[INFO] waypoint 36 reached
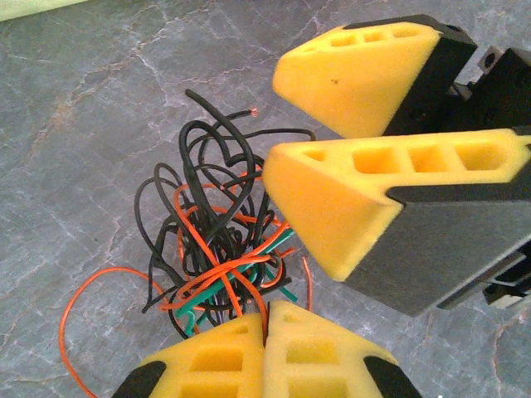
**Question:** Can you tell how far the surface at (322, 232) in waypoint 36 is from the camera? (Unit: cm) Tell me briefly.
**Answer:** The surface at (322, 232) in waypoint 36 lies at roughly 8.6cm from the camera.

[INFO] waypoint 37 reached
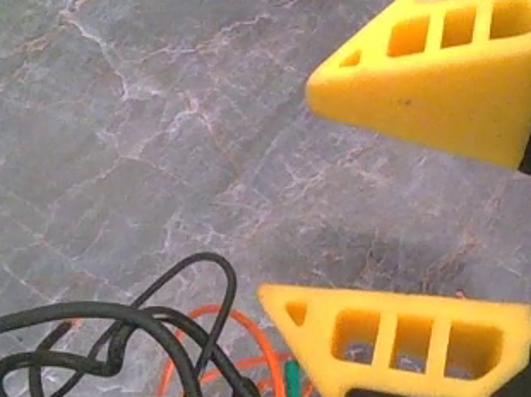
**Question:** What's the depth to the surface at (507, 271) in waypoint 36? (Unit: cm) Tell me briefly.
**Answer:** The surface at (507, 271) in waypoint 36 sits 9.4cm from the camera.

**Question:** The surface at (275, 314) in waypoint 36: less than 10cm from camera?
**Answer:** Yes.

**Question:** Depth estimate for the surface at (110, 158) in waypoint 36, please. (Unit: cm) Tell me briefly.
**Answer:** The distance from the camera to the surface at (110, 158) in waypoint 36 is 19.5cm.

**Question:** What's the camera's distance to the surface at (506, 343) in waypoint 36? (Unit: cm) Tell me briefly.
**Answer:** From the lens, the surface at (506, 343) in waypoint 36 is about 24.6cm away.

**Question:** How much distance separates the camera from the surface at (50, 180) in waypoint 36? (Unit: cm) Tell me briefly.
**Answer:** The surface at (50, 180) in waypoint 36 is at a depth of 18.4cm.

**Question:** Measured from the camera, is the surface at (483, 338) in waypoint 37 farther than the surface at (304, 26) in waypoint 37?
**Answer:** No.

